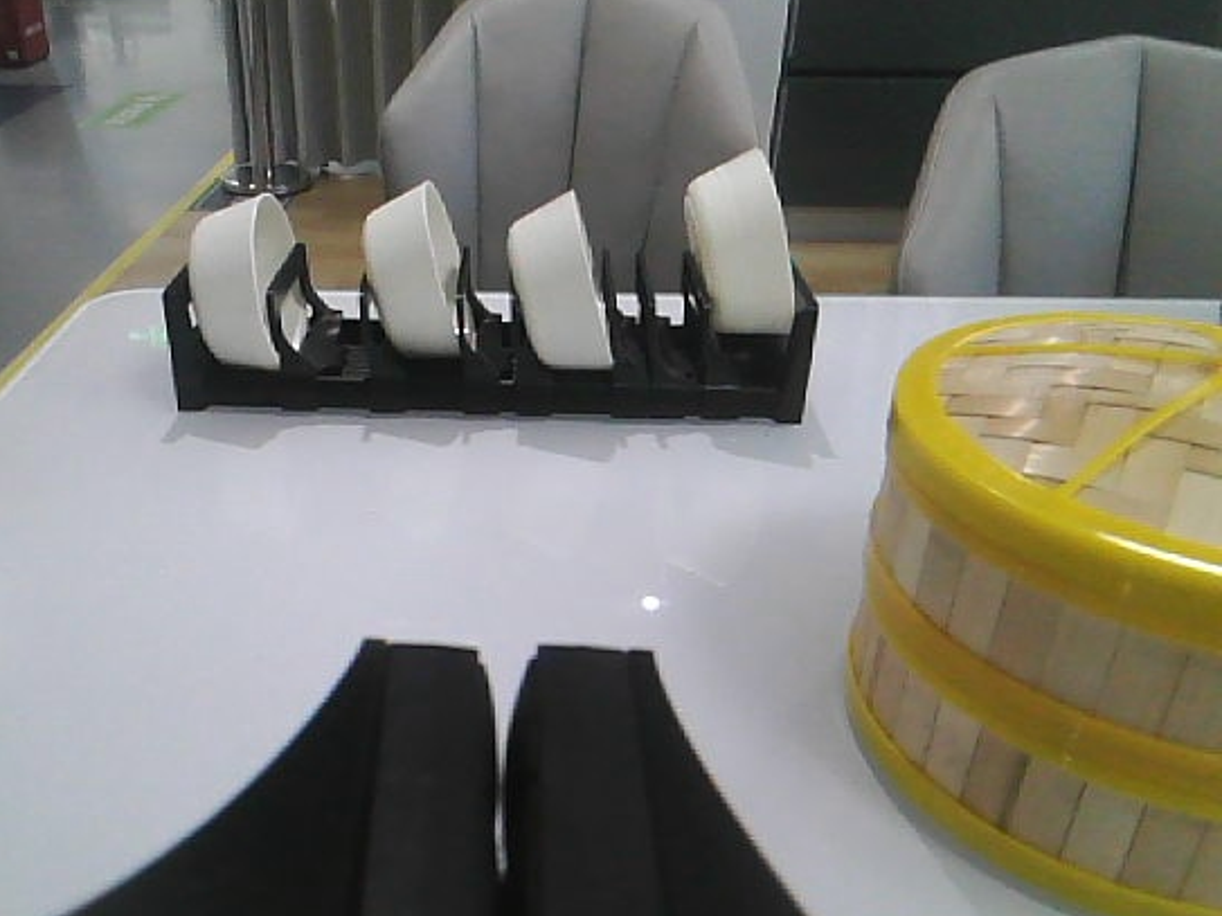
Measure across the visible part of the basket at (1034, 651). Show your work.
Actual span ≈ 22.2 cm
Edge pixels: (1035, 318), (1035, 881)
Apparent span = 881 − 318 = 563 px
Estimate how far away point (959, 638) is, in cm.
38.6
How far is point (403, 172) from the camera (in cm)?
146.6
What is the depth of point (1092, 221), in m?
1.043
